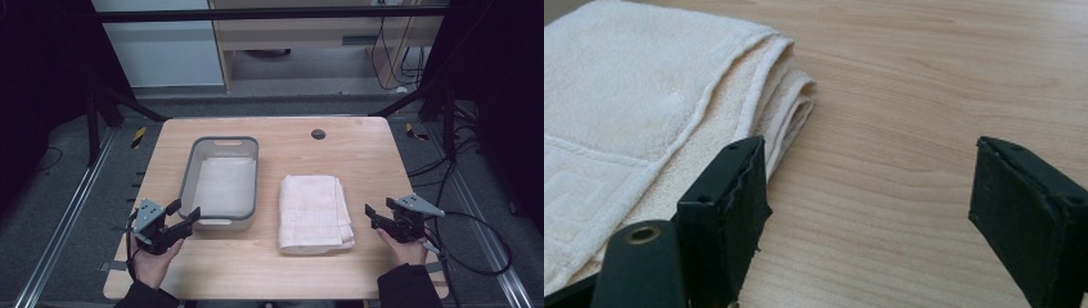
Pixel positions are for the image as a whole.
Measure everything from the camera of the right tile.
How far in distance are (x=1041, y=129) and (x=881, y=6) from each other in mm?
171

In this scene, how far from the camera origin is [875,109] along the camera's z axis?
0.734 ft

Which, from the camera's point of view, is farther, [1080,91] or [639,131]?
[1080,91]

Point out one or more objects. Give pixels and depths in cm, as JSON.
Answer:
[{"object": "towel", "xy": [609, 129], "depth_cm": 17.3}]

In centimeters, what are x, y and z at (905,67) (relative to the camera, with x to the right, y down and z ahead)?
(6.2, -5.9, 24.7)

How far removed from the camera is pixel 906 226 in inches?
6.73

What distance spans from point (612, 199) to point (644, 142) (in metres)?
0.028

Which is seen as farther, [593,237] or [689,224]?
[593,237]

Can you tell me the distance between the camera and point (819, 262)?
165mm

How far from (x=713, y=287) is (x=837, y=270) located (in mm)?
98

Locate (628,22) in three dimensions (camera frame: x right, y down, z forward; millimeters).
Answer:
(-109, -77, 217)

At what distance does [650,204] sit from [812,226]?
0.071 meters

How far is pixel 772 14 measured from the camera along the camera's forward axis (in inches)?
12.39

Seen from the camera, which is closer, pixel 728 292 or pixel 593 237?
pixel 728 292

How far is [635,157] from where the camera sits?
0.163 meters

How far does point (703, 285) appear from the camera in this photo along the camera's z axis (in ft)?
0.236

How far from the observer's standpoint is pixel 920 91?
0.230m

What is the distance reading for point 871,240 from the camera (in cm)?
16.9
